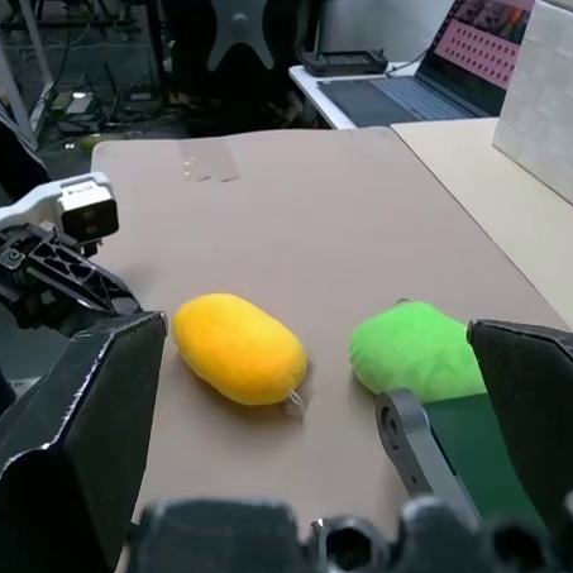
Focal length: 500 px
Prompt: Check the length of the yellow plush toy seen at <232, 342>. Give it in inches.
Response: 3.6 in or so.

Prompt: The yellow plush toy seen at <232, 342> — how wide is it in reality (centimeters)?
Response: Somewhere near 5.8 cm.

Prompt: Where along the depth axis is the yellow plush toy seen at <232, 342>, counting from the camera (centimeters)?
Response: I'd estimate 30.1 cm.

